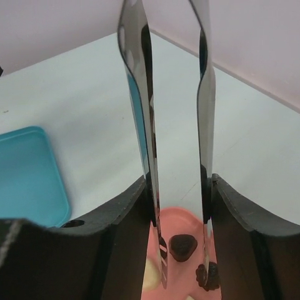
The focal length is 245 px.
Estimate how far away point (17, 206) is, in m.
0.31
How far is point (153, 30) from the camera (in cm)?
65.3
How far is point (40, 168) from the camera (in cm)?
34.5
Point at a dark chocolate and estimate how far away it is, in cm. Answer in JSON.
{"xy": [183, 245], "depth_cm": 27.5}
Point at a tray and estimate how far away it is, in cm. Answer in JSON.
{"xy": [178, 218], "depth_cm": 30.6}
